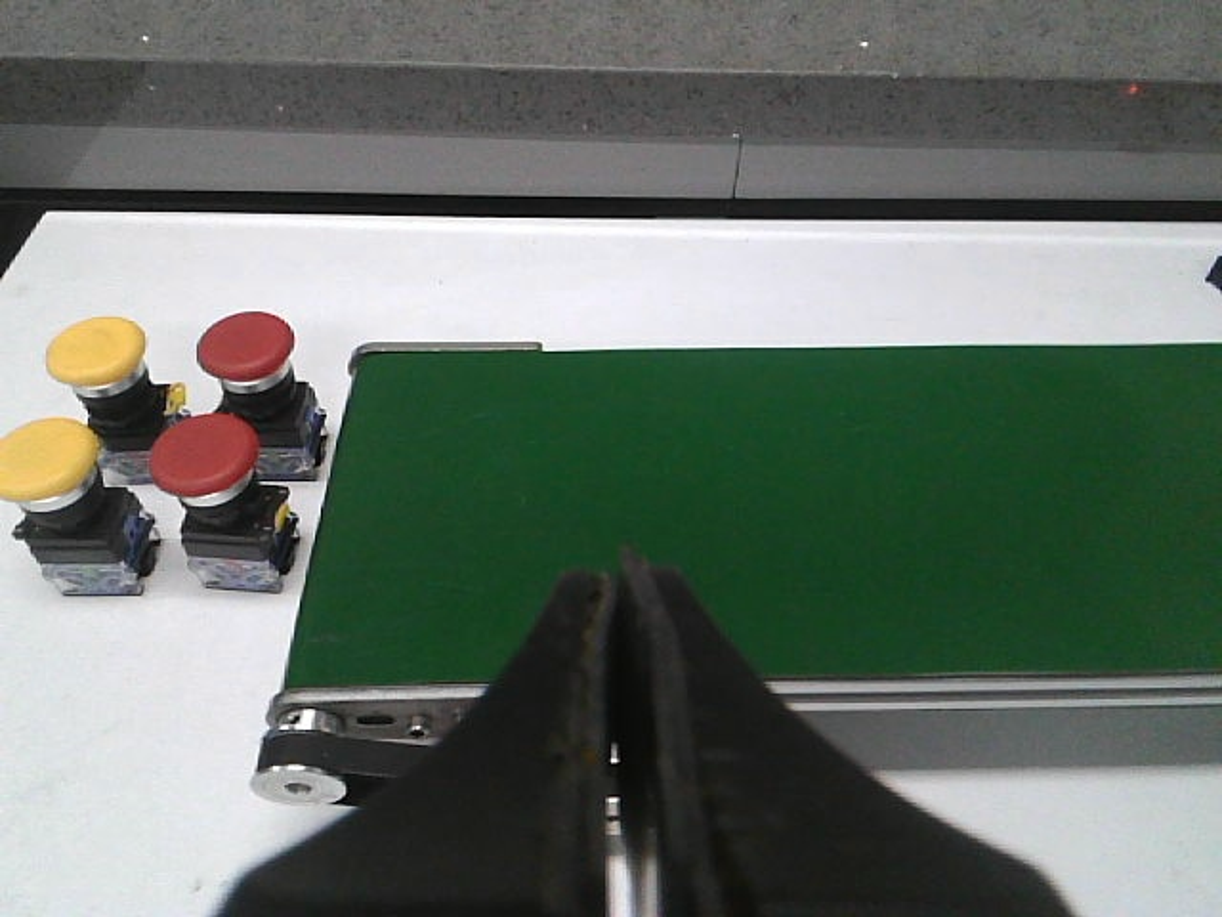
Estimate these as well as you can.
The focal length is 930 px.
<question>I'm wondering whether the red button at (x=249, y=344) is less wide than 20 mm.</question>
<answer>no</answer>
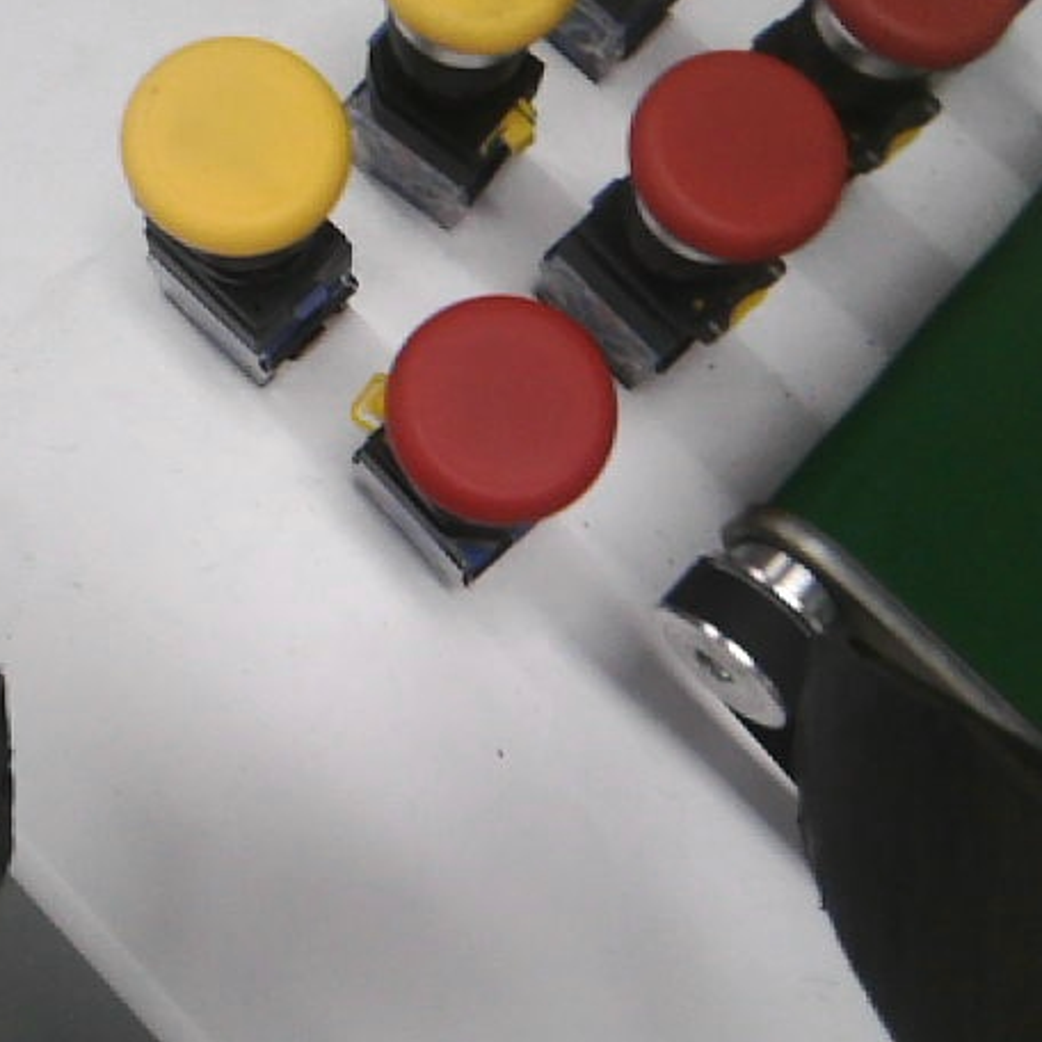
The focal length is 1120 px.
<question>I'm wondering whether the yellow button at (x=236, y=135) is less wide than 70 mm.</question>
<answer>yes</answer>
